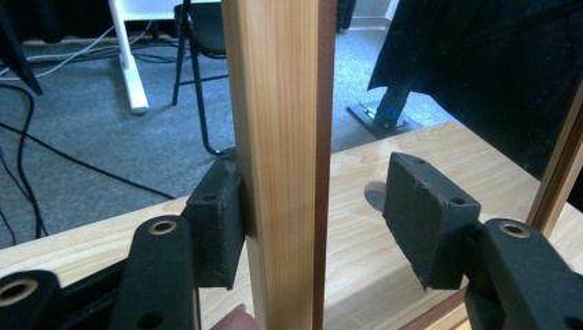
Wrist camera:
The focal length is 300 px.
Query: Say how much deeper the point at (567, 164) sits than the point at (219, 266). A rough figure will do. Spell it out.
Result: ten centimetres
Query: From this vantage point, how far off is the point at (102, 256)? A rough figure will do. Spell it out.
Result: twenty-six centimetres
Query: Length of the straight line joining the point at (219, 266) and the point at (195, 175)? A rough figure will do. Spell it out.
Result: one hundred seven centimetres
